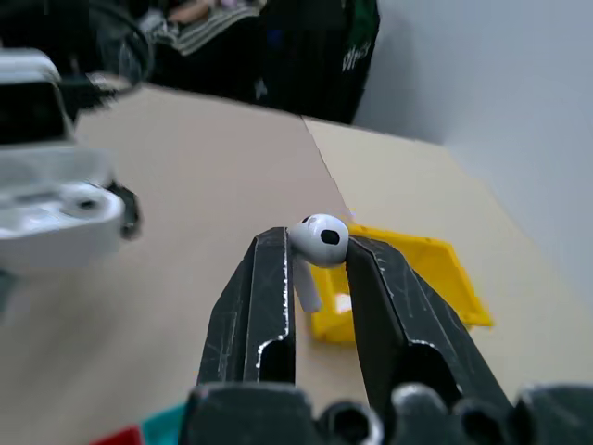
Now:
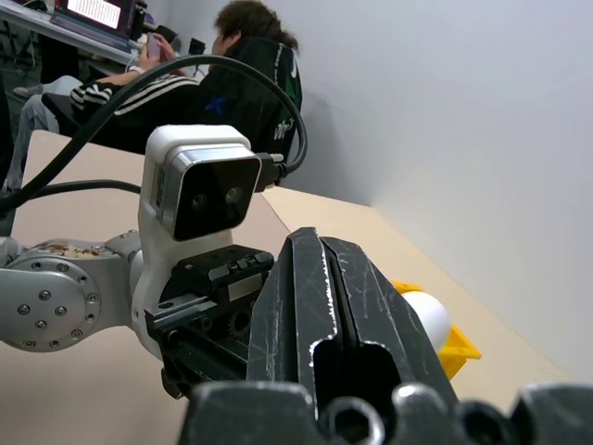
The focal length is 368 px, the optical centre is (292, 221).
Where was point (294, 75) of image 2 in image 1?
out of view
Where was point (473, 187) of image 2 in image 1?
[565, 124]
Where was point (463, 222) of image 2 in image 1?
[545, 166]
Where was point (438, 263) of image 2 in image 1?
[508, 214]
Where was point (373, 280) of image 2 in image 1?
on the gripper
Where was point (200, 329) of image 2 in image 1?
moved
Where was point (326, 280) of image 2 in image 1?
on the gripper
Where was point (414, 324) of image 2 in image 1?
on the gripper
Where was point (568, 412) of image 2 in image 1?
on the gripper
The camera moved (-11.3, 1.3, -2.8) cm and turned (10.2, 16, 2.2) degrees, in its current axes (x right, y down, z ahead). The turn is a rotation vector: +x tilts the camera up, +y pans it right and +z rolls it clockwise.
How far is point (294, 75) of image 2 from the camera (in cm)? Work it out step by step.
Match in image 1: out of view, so can't triangulate
Estimated depth ≈ 106.2 cm
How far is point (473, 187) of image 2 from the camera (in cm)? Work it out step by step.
Match in image 1: (565, 124)
Lens distortion: small
With the camera's turn undone = (565, 124) rotated by (-10.2, -16, -2.2) degrees = (423, 194)
Parallax in x = 423 − 473 = -50 px
Pixels from centre = 423 − 292 = 131 px
Depth = (focal length × move right − pixels from centre × move ahead) ÷ parallax = (368 × (-11.3) − 131 × (-2.8)) ÷ (-50) = (-4158.4 − (-366.8)) ÷ (-50) = -3791.6 ÷ (-50) = 75.8 cm
